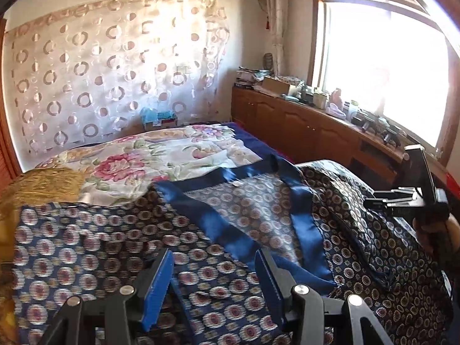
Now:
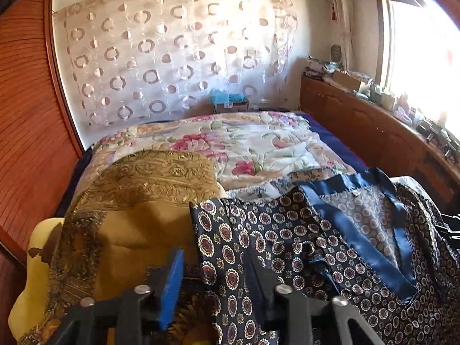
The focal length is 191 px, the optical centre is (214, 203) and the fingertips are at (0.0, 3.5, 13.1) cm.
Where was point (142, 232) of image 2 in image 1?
[7, 234]
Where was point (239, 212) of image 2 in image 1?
[78, 214]
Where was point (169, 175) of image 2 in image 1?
[35, 189]
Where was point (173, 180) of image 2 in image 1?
[35, 192]
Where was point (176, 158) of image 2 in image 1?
[49, 174]
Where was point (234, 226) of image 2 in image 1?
[65, 226]
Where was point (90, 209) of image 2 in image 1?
out of view
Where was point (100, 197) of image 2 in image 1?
out of view
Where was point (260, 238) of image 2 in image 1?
[103, 239]
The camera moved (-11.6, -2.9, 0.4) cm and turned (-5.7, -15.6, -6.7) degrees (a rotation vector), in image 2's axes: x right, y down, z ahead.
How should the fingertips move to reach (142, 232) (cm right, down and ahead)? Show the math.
Match in image 1: (7, 234)
Lens distortion: too large to triangulate
Estimated depth ≈ 15.2 cm
Right of the camera ≈ -6.1 cm
Down from the camera ≈ 2.5 cm
Offset = (right, down, depth) − fingertips = (-6.1, 2.5, 15.2) − (0.0, 3.5, 13.1) = (-6.1, -1.0, 2.1) cm
If I closed now, would that point be between the fingertips? no
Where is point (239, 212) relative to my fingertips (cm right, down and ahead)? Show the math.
Match in image 1: (78, 214)
Lens distortion: too large to triangulate
Estimated depth ≈ 18.4 cm
Right of the camera = (x − centre x) × depth / focal length = (239 − 214) × 18.4 / 191 = 2.4 cm
Down from the camera = (y − centre y) × depth / focal length = (212 − 203) × 18.4 / 191 = 0.9 cm
Offset = (right, down, depth) − fingertips = (2.4, 0.9, 18.4) − (0.0, 3.5, 13.1) = (2.4, -2.6, 5.3) cm
If I closed now, would that point be between the fingertips? no
